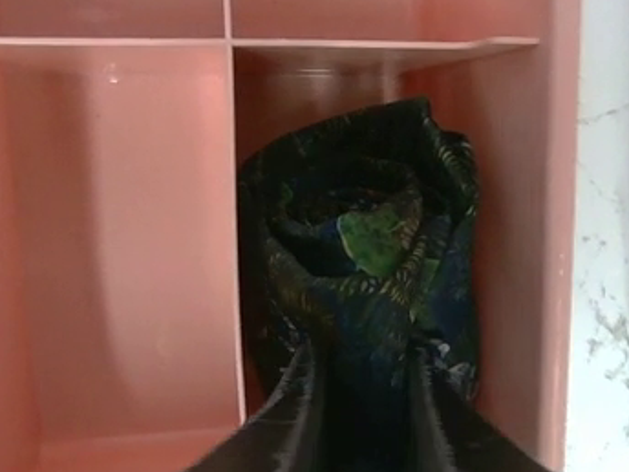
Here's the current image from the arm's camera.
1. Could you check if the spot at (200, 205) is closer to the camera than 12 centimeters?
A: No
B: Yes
A
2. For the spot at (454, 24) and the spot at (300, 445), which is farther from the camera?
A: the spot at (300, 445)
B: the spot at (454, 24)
B
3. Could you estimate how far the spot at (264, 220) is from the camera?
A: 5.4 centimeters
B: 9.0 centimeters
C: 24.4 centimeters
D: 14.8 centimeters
D
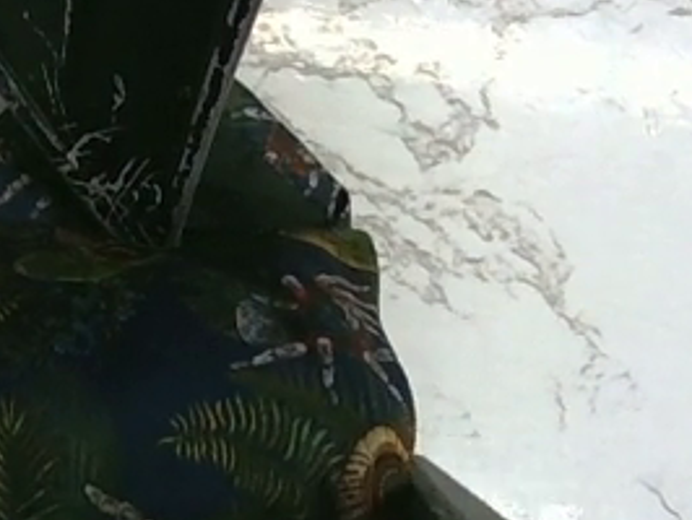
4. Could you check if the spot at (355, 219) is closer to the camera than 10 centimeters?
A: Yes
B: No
B
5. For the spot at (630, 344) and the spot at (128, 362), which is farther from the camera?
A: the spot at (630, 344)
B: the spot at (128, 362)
A
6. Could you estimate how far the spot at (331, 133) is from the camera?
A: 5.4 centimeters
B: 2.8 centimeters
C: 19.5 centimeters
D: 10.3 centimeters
C
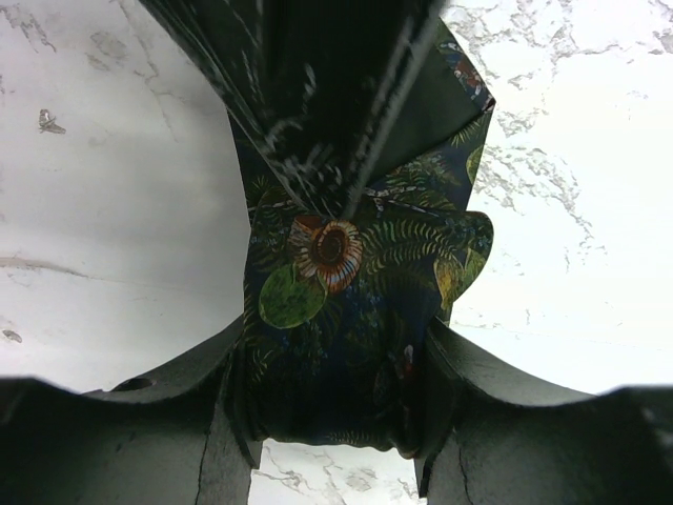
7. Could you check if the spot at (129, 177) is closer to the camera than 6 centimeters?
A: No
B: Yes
A
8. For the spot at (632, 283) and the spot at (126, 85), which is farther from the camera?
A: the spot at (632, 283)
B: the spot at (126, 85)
A
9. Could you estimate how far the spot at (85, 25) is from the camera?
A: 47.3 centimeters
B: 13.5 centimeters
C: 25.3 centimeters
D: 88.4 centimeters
B
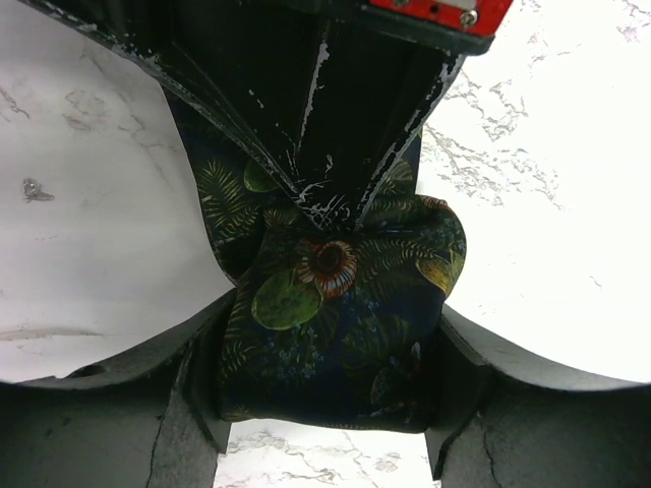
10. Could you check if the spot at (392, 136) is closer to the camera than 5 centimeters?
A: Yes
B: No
B
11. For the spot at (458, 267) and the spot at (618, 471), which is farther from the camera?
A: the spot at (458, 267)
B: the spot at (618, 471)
A
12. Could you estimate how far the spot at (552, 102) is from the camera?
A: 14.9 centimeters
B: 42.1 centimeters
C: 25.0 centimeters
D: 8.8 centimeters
A
